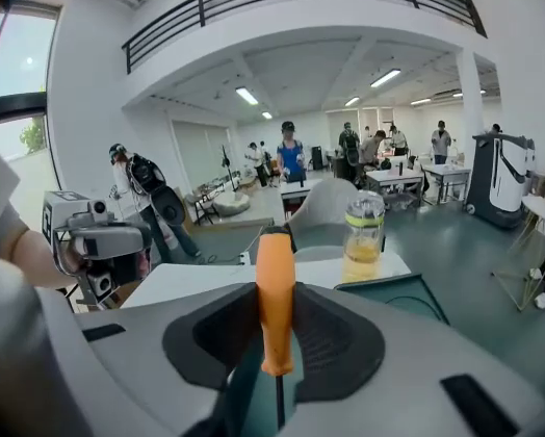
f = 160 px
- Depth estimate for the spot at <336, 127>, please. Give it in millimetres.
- About 4733 mm
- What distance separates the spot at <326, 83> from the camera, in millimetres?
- About 3014 mm
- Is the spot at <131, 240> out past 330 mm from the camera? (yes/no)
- No
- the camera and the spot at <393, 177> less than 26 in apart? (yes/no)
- No
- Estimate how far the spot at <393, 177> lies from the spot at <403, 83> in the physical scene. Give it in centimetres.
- About 361 cm
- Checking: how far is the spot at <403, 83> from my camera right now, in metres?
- About 2.49 m
